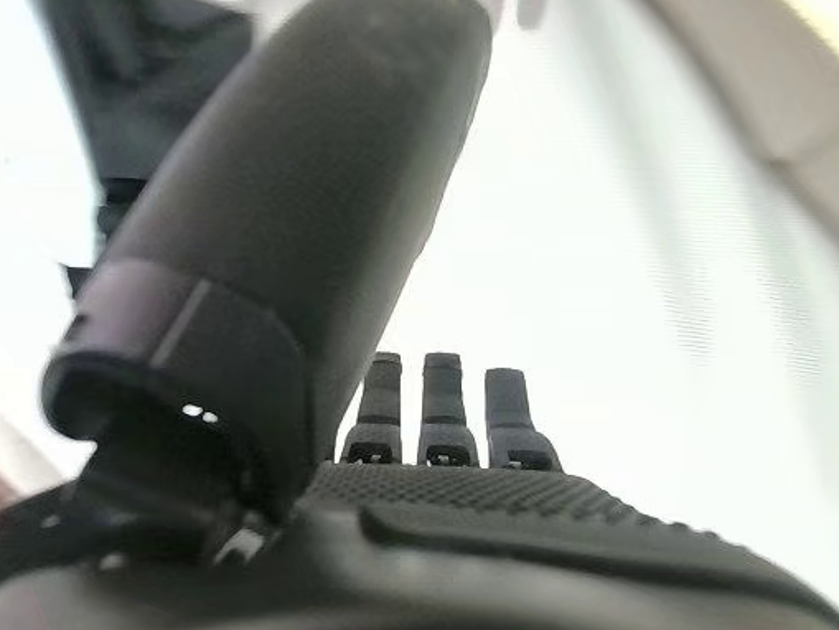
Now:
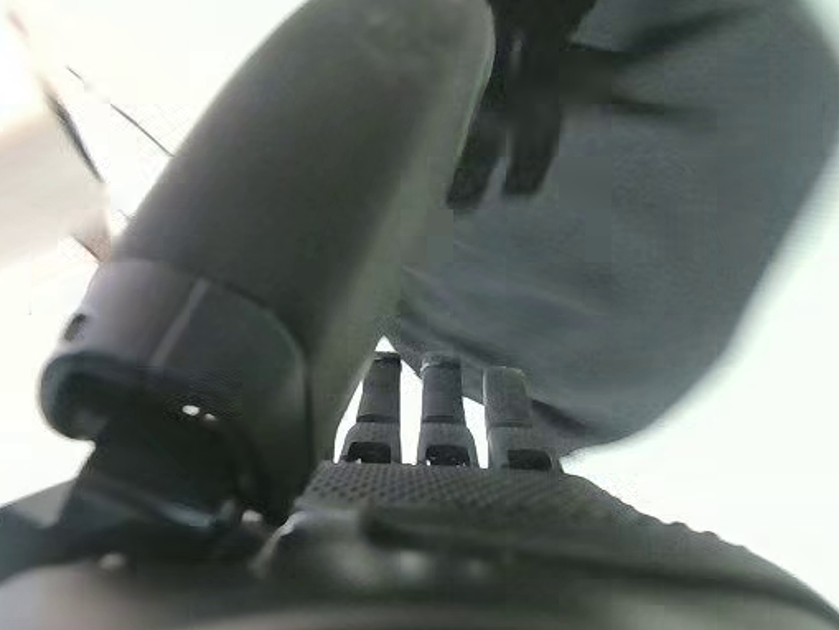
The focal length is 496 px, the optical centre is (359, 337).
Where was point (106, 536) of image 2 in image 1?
on the gripper
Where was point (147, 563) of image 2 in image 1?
on the gripper
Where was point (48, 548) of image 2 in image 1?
on the gripper
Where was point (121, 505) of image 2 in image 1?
on the gripper
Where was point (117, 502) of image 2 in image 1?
on the gripper
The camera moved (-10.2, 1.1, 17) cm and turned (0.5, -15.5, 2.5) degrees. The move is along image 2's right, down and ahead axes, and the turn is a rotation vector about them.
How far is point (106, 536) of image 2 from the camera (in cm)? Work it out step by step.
Same point in image 1: it moves with the camera, so can't triangulate
Depth: about 5.5 cm
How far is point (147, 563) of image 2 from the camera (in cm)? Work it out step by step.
Same point in image 1: it moves with the camera, so can't triangulate
Depth: about 5.5 cm
